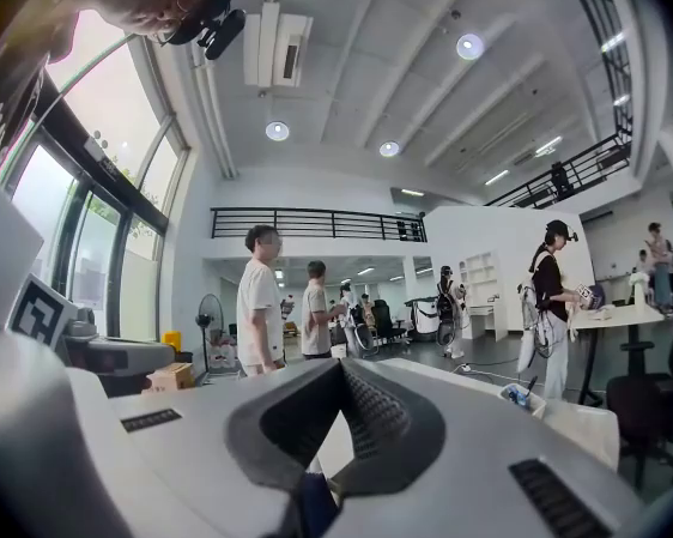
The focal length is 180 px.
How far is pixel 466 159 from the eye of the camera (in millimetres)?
5320

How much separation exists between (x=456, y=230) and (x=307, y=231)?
12.854ft

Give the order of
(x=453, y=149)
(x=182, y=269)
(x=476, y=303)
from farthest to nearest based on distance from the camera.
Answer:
(x=453, y=149) → (x=476, y=303) → (x=182, y=269)

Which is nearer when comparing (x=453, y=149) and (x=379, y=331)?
(x=379, y=331)

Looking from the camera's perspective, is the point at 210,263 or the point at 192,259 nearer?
the point at 192,259

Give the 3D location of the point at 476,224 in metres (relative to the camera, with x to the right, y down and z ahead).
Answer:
(3.321, -1.069, 3.573)

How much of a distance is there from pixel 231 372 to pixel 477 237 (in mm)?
6041

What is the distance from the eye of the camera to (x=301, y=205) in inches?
182.83

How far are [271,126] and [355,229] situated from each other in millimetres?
3252

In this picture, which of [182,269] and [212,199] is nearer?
[182,269]

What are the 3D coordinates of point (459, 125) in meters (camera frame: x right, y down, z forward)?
(3.778, -4.523, 4.033)

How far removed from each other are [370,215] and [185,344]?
17.436ft

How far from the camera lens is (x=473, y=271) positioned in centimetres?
361.5

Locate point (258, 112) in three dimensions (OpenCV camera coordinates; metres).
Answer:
(-2.068, -4.039, 3.606)

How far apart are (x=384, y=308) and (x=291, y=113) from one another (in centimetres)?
557.3

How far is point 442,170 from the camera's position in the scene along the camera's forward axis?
6107 mm

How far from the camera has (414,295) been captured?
476.7 cm

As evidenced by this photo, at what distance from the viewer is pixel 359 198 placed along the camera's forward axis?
5176 mm

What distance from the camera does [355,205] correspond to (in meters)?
5.087

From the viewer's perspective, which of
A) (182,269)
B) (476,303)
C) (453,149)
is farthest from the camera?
(453,149)

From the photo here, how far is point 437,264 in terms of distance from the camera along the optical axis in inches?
188.62

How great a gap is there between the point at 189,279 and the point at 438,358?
4834 millimetres

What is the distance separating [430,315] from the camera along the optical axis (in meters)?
3.864
